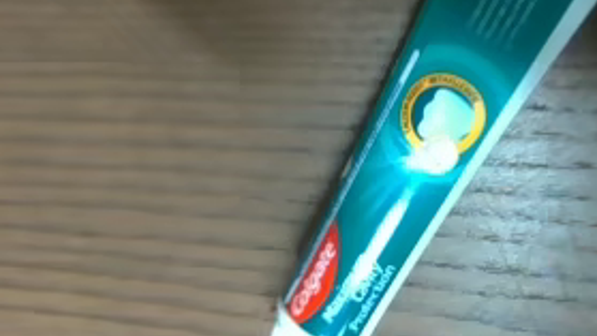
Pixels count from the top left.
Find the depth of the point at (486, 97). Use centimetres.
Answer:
approx. 11.7 cm
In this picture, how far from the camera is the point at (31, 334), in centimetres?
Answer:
approx. 20.2 cm
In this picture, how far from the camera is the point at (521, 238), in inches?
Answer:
approx. 5.7 in
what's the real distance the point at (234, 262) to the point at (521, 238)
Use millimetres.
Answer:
approx. 68 mm
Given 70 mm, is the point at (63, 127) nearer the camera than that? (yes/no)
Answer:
no
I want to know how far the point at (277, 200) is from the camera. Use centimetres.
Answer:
approx. 15.9 cm
